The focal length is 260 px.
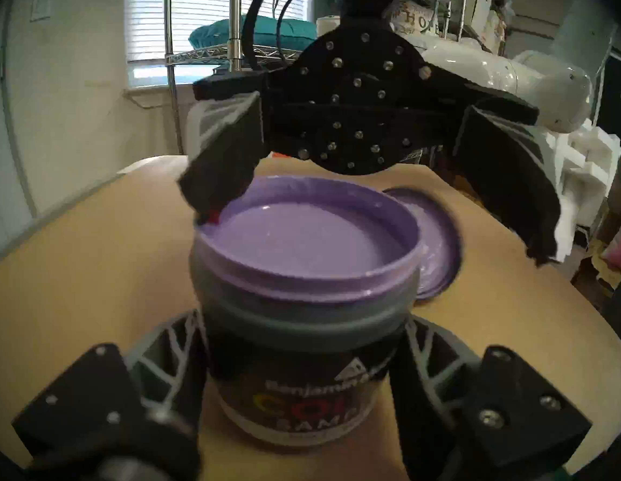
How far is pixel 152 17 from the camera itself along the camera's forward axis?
0.739 m

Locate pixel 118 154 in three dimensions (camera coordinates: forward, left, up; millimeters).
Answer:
(822, 671, 300)

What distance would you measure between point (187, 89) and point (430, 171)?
0.905 meters

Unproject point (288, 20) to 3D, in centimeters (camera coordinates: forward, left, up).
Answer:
(66.2, 6.0, 62.5)

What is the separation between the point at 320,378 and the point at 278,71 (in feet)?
0.454

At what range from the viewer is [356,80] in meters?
0.127

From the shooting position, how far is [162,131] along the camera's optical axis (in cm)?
90.5

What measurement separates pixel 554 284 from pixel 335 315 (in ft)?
0.740

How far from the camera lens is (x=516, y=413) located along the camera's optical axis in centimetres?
4.8

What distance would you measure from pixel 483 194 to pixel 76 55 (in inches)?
42.17

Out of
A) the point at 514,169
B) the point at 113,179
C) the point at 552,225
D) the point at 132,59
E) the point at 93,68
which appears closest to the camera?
the point at 552,225

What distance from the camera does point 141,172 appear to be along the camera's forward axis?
0.332 metres

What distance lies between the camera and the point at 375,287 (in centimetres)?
6.4

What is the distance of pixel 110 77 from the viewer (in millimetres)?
701

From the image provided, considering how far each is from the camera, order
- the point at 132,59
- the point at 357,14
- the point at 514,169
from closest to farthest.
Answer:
the point at 514,169 → the point at 357,14 → the point at 132,59

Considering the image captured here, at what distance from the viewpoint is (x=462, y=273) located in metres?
0.189

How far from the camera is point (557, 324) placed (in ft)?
0.476

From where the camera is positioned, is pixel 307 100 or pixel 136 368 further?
pixel 307 100

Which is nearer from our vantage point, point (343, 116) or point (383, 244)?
point (383, 244)

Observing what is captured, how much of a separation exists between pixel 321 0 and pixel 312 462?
1.609 meters

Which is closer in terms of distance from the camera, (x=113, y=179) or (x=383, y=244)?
(x=383, y=244)

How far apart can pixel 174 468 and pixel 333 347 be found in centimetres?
4.5

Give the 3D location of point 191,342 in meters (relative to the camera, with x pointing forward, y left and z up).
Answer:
(0.082, 0.039, -0.033)
